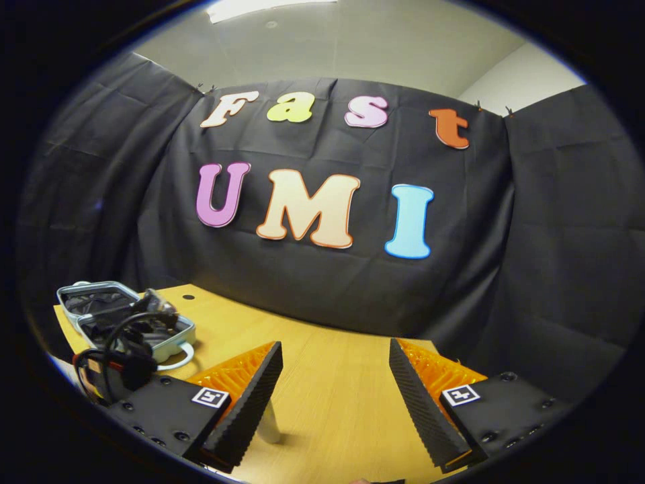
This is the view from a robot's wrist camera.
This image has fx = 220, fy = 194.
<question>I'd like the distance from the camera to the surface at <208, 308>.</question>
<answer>28.4 in</answer>
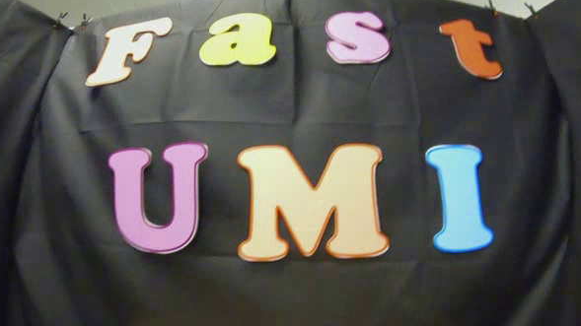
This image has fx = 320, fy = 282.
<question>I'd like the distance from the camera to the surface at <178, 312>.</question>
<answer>26.4 in</answer>
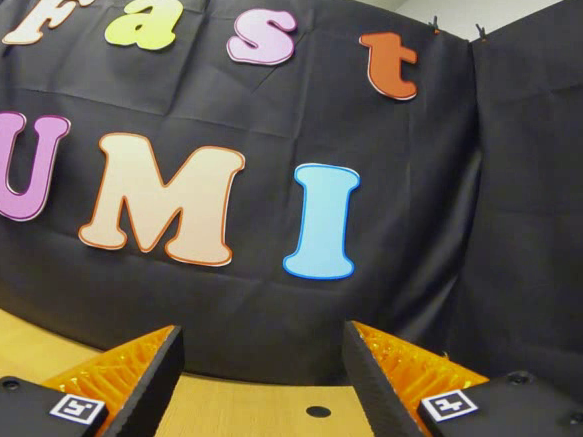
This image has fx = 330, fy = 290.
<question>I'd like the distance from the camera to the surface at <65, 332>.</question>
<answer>24.7 in</answer>
